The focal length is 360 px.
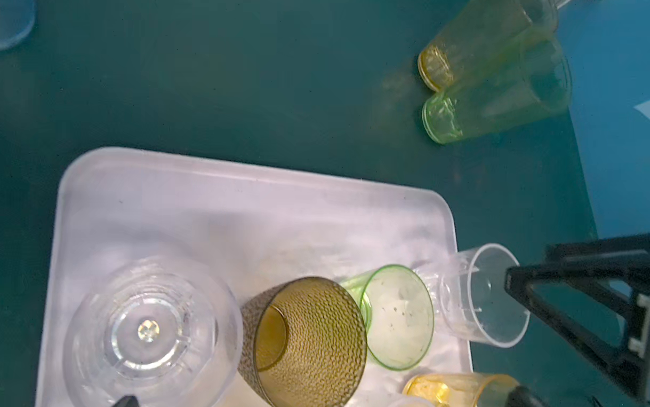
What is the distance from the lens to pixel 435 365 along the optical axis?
1.244 ft

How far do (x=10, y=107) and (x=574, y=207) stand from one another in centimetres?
72.0

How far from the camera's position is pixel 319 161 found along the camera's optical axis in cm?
35.7

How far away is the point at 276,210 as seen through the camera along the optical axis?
31.9 centimetres

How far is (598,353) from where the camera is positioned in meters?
0.18

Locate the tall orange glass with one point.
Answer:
[490, 24]

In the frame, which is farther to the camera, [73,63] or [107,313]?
[73,63]

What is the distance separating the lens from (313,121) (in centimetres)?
36.3

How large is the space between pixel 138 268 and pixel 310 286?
0.416ft

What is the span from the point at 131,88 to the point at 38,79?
0.190ft

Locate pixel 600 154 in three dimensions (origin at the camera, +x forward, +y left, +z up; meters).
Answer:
(0.654, -0.499, 0.082)

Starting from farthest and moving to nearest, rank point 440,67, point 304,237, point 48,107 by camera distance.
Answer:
point 440,67 → point 304,237 → point 48,107

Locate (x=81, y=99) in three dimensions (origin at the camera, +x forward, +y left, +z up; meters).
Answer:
(0.261, 0.179, 0.071)

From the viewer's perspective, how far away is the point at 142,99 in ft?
0.93

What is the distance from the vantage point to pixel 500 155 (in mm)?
517

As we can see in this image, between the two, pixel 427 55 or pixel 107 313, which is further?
pixel 427 55

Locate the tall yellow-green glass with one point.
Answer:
(500,99)

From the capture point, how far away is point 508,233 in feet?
1.61

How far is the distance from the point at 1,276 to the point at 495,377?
0.36m
